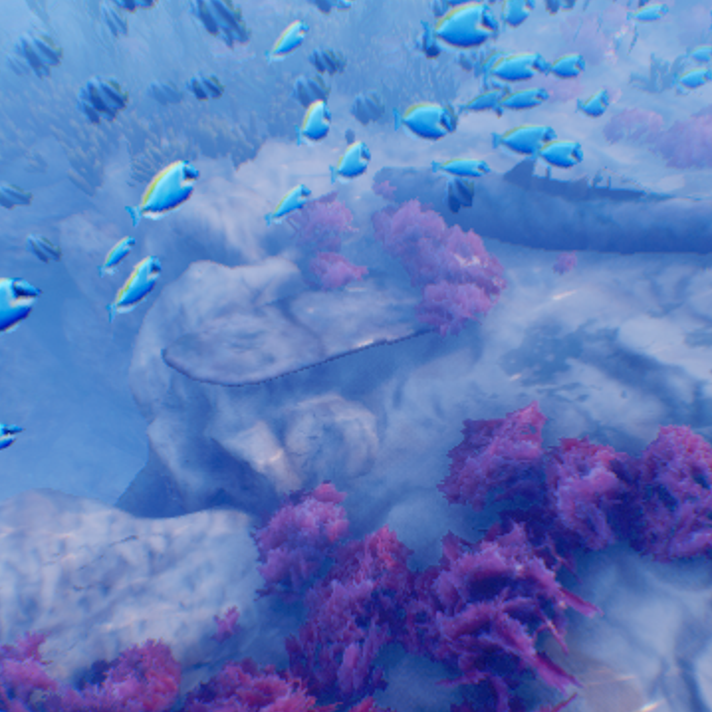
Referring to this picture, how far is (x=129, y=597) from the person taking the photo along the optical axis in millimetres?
7578

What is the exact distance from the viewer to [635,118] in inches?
559

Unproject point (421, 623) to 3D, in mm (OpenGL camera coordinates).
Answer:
(619, -2535, -5662)

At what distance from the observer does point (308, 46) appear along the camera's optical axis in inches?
665

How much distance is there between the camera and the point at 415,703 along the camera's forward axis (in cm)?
527

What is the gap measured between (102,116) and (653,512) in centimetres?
898

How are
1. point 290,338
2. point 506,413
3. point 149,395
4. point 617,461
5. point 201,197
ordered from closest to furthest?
point 617,461 < point 506,413 < point 290,338 < point 149,395 < point 201,197

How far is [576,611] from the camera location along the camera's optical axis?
5.39m

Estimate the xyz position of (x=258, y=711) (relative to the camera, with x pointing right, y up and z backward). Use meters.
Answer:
(-0.83, -3.05, -5.09)

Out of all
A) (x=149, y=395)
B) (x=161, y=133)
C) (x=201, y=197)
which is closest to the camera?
(x=149, y=395)

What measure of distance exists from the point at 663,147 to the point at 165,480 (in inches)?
453

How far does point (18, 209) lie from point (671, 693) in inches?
561

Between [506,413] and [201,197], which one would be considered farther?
[201,197]

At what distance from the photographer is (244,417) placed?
942cm

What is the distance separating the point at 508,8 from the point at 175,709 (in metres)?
9.12

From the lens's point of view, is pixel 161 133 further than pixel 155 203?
Yes

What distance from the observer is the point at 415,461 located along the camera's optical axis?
8142 mm

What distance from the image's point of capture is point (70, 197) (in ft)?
46.1

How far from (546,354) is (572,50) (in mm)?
11219

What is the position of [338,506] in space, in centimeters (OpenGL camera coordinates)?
(-22, -192, -778)

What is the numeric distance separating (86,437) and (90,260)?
5308mm

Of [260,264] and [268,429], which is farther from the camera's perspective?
[260,264]

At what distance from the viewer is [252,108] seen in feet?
50.2
